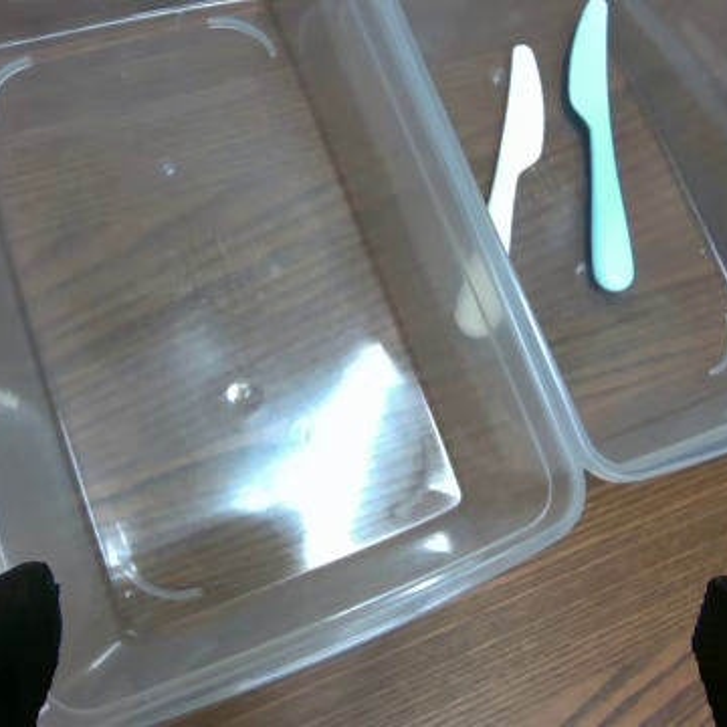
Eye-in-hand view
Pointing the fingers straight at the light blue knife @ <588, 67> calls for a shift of 0.115 m to the right and 0.061 m up.
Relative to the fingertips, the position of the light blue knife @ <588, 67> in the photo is higher.
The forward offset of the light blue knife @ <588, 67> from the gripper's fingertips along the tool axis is 0.333 m.
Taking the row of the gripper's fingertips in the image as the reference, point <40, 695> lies below it.
